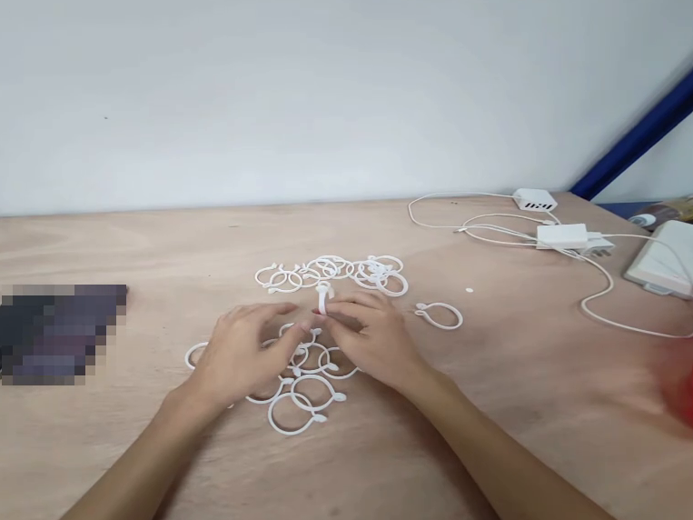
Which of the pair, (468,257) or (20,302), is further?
(468,257)

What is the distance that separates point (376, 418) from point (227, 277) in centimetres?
28.4

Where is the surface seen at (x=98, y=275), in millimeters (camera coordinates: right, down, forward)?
(-370, 29, 350)

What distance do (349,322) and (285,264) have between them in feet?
0.603

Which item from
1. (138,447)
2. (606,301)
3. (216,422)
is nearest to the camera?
(138,447)

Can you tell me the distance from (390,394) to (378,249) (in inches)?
10.97

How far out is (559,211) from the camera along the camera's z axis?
675mm

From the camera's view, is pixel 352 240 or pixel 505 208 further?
pixel 505 208

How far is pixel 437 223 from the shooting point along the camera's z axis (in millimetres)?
576

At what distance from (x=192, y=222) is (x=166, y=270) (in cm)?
15.5

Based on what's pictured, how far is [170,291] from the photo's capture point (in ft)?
1.151

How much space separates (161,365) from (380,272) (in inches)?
12.59

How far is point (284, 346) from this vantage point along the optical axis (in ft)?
0.793

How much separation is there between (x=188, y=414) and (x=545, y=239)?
57.1cm

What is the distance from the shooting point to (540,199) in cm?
65.7

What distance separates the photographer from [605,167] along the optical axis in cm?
69.5

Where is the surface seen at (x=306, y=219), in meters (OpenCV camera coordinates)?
(-0.080, -0.102, 0.538)

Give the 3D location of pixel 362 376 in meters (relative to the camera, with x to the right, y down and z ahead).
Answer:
(0.014, 0.160, 0.296)

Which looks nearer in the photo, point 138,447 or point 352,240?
point 138,447

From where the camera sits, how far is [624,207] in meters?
0.735

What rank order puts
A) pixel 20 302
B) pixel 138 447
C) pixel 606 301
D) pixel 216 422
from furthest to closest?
1. pixel 606 301
2. pixel 20 302
3. pixel 216 422
4. pixel 138 447

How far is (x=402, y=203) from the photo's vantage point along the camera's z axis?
0.627m

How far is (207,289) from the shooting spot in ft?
1.190
